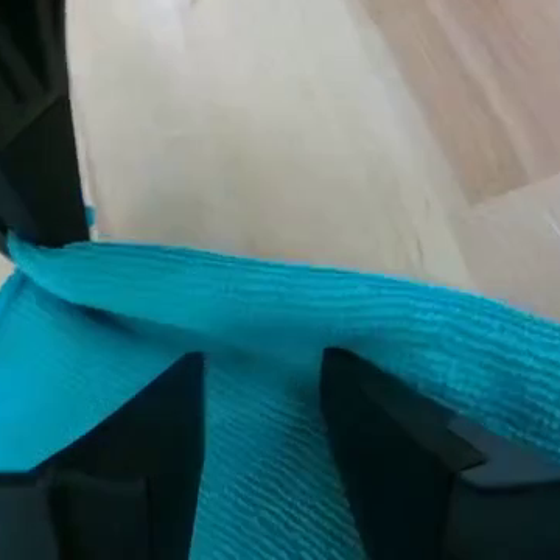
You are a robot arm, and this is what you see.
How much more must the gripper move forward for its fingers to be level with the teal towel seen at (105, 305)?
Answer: Approximately 0.3 inches.
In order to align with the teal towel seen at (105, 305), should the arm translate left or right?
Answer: Left.
